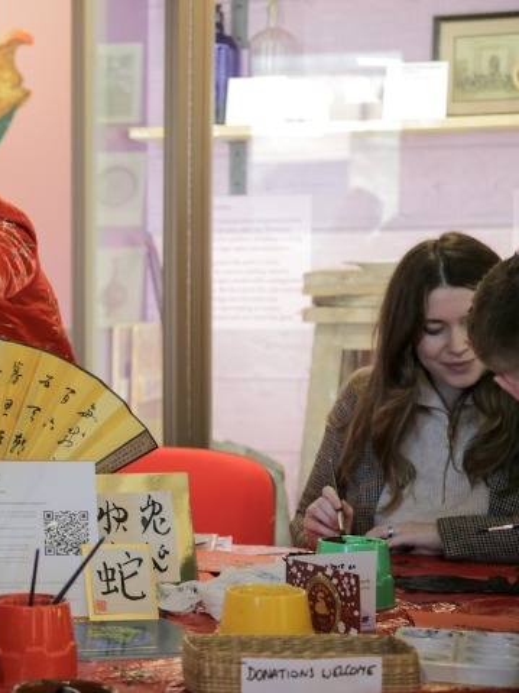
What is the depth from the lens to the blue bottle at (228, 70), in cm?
619.6
